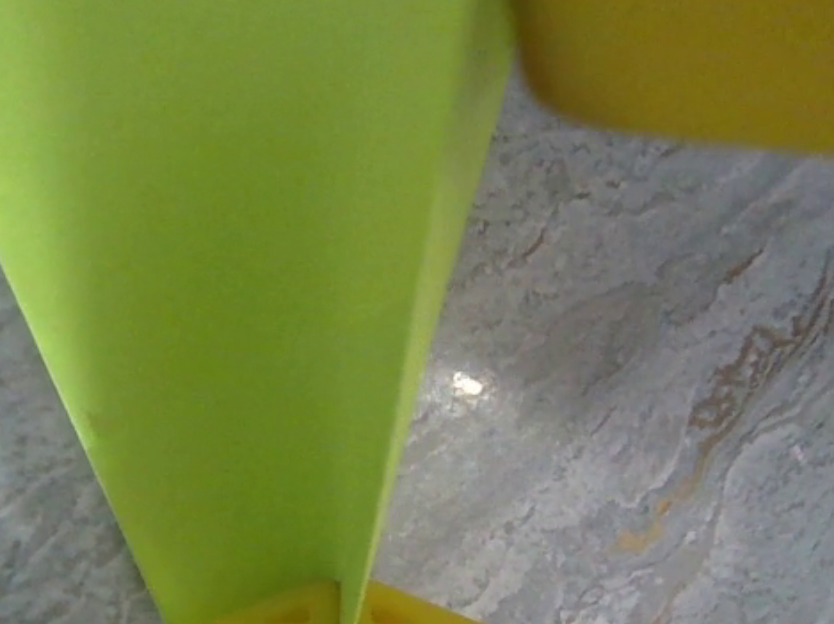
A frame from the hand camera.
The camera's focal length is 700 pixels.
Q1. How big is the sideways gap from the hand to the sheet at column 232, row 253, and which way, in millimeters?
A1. left 12 millimeters

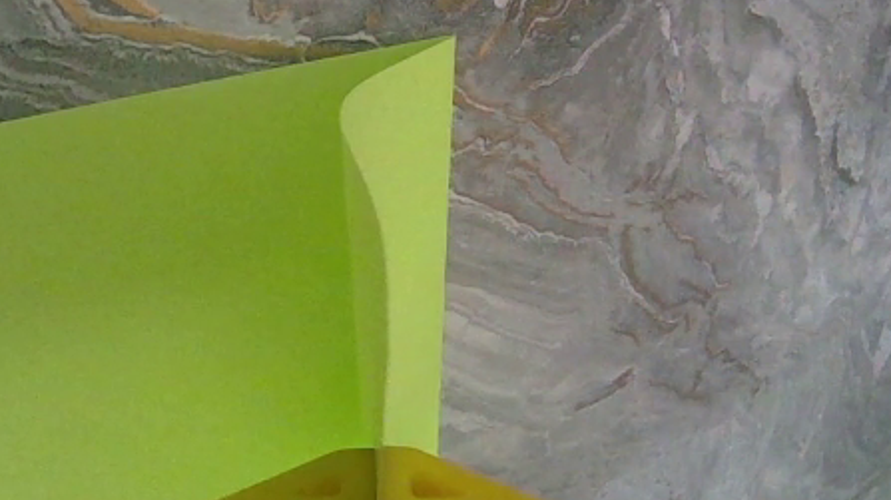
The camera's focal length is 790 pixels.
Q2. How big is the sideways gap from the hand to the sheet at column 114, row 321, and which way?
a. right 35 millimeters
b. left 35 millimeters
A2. b

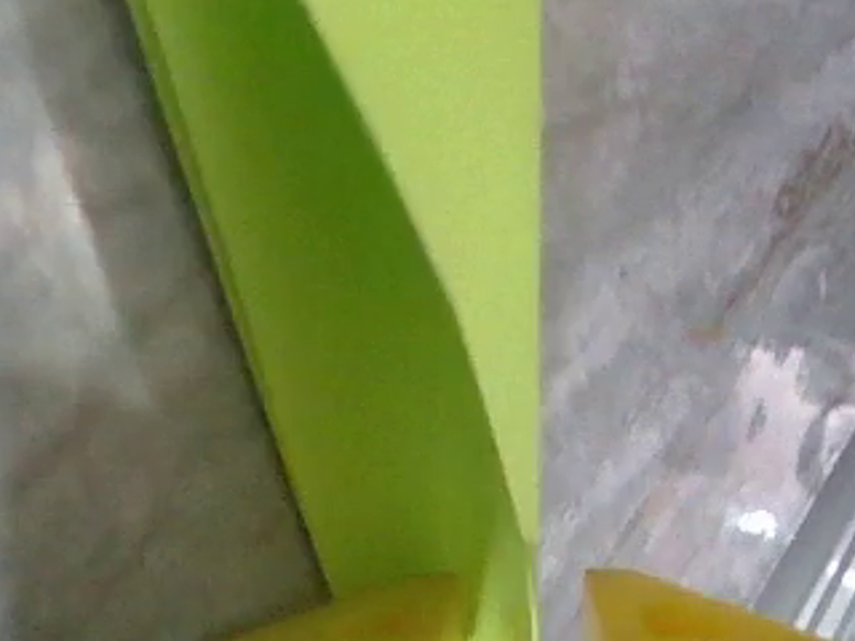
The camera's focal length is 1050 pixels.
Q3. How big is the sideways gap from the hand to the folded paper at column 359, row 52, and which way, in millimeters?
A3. left 10 millimeters

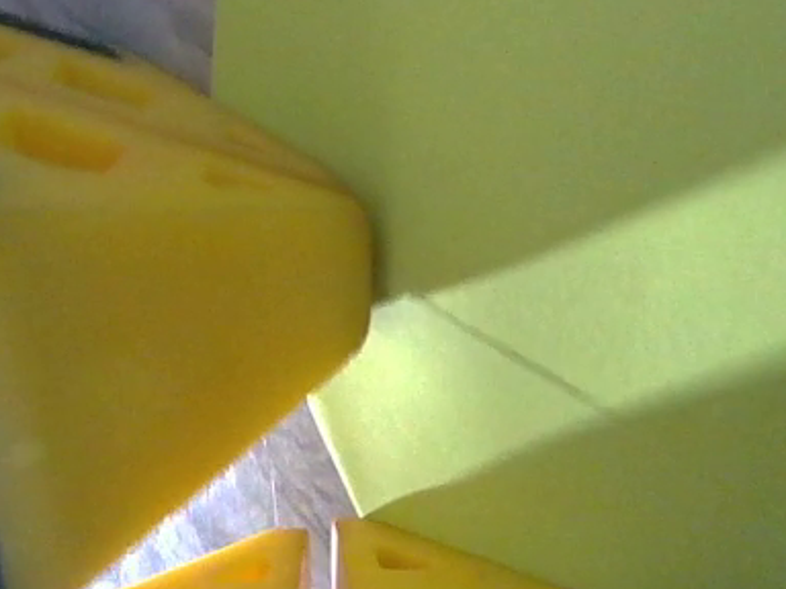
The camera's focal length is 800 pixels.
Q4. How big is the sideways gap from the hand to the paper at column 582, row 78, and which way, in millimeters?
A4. right 18 millimeters

